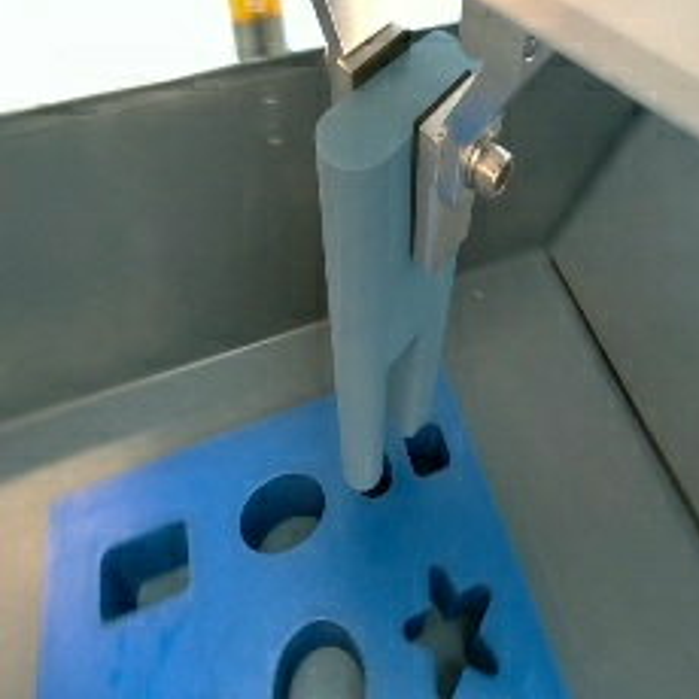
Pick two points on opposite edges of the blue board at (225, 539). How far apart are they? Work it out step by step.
True size ≈ 23.5 cm
Edge pixels: (50, 539), (506, 539)
Size in pixels = 506 − 50 = 456 px
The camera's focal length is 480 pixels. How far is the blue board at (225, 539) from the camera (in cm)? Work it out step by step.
Depth = focal length × true size / size in pixels = 480 × 23.5 / 456 = 24.7 cm
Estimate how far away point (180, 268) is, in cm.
31.8
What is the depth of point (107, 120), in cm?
26.7
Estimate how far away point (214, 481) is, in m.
0.258
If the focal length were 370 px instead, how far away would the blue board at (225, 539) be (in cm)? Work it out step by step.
Depth = focal length × true size / size in pixels = 370 × 23.5 / 456 = 19.1 cm
